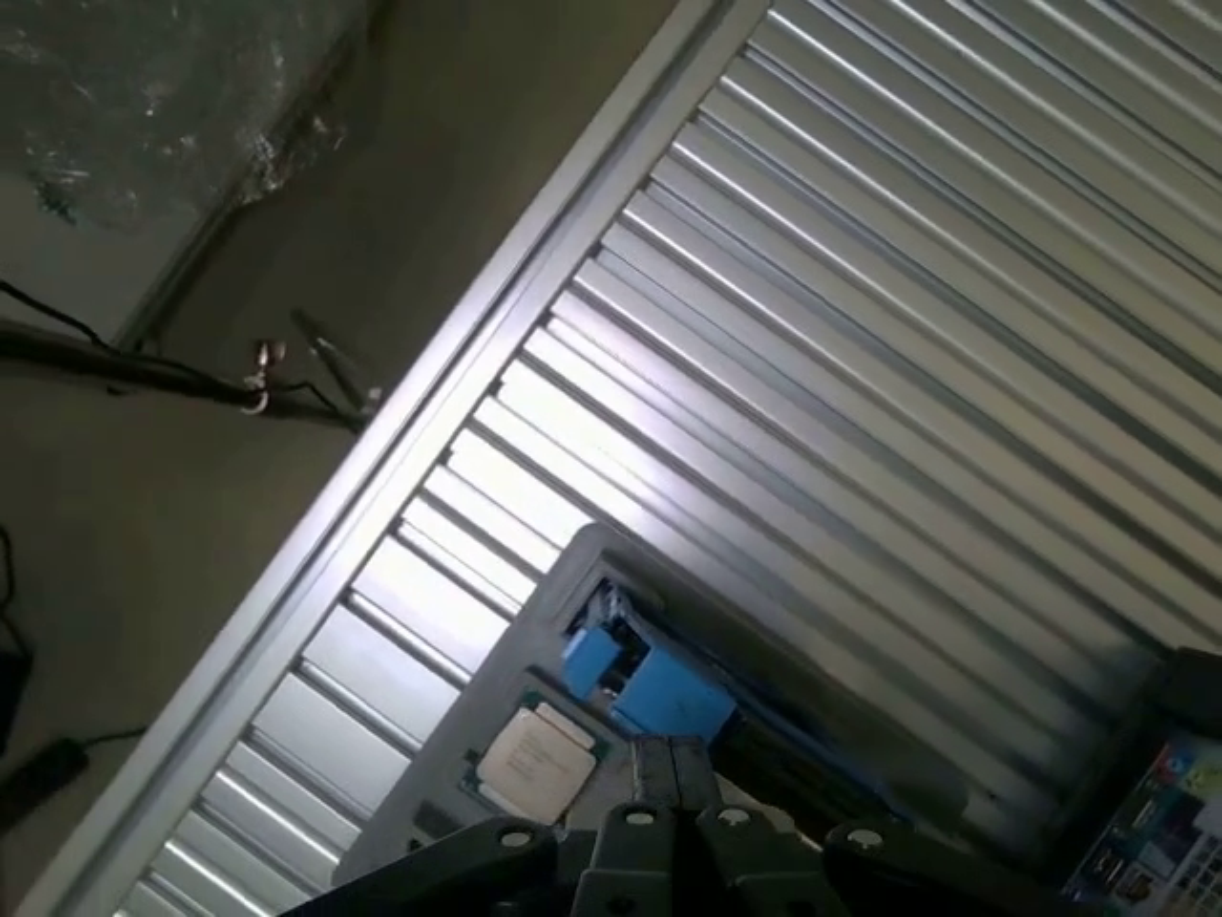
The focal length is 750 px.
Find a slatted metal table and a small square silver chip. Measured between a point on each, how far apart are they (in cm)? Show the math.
Slatted metal table: at (860, 289), depth ≈ 35.3 cm
Small square silver chip: at (535, 755), depth ≈ 32.2 cm
Gap in the image plane ≈ 25.6 cm
Depth gap = 35.3 - 32.2 = 3.1 cm
Total distance = √(gap in the image plane² + depth gap²) = √(25.6² + 3.1²) = 25.8 cm
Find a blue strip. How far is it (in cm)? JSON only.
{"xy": [659, 692], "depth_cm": 18.6}
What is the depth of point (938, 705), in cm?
34.3
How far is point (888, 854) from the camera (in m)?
0.099
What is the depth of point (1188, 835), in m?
0.288
